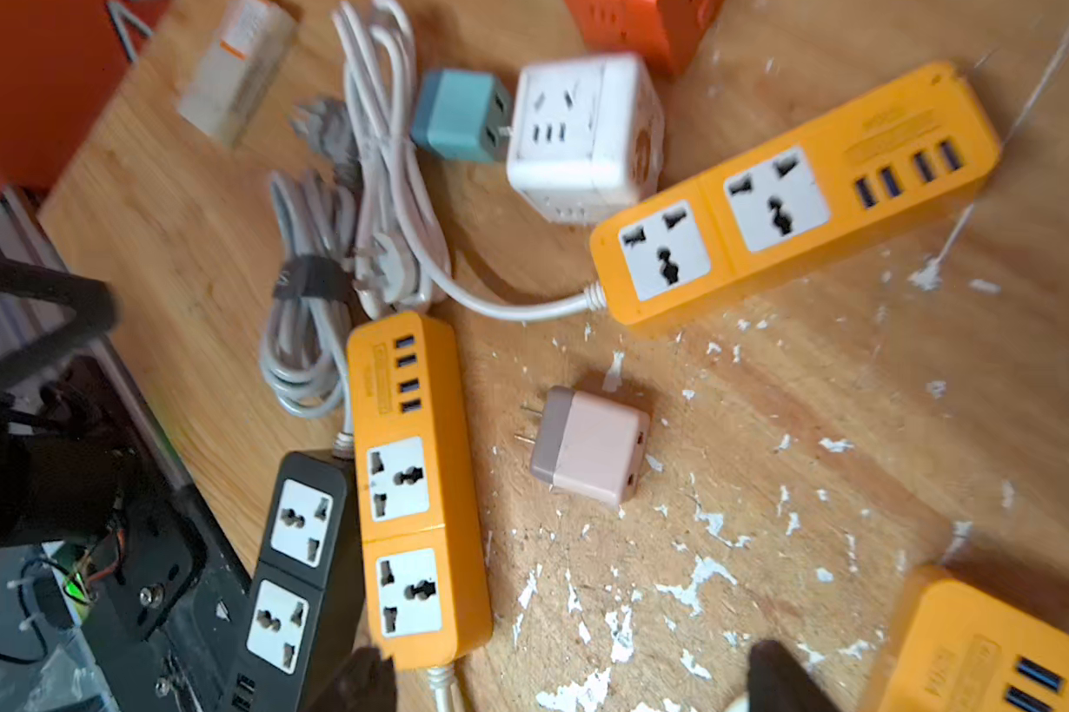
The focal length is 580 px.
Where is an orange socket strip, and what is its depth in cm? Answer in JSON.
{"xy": [419, 512], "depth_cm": 27.7}
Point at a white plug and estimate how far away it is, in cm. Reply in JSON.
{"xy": [587, 143], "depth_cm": 24.8}
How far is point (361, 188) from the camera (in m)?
0.36
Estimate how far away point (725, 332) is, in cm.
27.1
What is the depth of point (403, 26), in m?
0.34
